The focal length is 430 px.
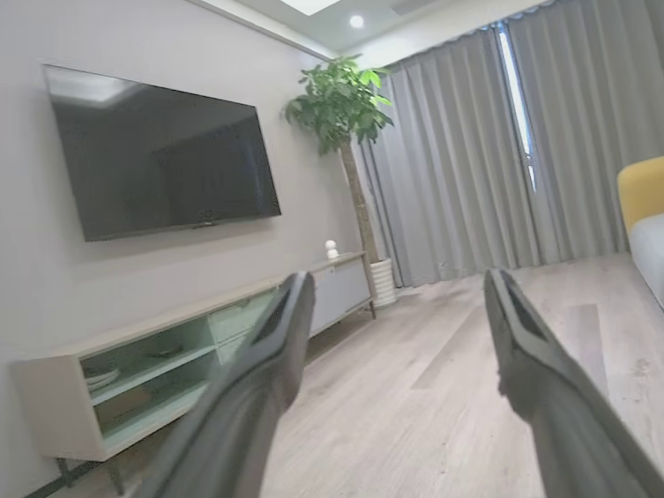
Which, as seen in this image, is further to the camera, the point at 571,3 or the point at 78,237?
the point at 571,3

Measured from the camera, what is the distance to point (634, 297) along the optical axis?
2.00m

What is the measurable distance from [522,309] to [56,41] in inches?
96.13

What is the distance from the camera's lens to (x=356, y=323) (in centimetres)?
308.8

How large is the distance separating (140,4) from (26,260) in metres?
1.47

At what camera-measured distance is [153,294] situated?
7.087ft

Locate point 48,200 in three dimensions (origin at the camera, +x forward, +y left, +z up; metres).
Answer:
(1.867, 1.120, 0.194)

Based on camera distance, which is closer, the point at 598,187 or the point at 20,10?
the point at 20,10

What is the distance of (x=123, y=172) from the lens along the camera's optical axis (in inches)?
80.28

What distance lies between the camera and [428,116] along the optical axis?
380.2 centimetres

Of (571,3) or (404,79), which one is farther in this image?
(404,79)

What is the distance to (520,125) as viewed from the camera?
11.169ft

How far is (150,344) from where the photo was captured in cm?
200.9

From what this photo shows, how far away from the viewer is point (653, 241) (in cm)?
164.6

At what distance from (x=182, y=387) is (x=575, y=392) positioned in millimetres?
2102

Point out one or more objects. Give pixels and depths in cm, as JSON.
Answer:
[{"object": "TV", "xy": [163, 152], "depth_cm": 223.2}]

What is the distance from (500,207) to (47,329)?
318.3 cm

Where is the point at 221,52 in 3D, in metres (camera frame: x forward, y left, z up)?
(2.827, 0.686, 1.243)
